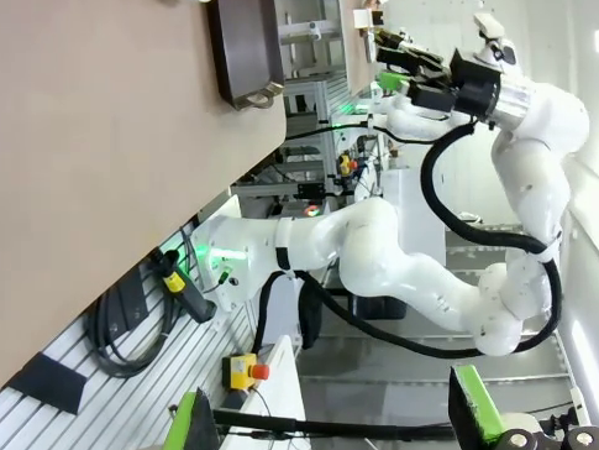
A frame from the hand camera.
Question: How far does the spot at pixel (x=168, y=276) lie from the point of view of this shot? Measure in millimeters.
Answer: About 693 mm

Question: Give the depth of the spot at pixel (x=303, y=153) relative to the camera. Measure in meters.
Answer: About 2.395 m

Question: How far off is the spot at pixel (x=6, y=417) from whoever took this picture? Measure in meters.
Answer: About 0.456 m

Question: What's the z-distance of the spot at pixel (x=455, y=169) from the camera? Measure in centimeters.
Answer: About 427.2 cm

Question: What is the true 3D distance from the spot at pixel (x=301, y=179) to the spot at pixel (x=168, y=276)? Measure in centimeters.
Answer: About 178.7 cm

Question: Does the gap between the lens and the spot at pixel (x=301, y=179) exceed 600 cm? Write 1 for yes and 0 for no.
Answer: 0

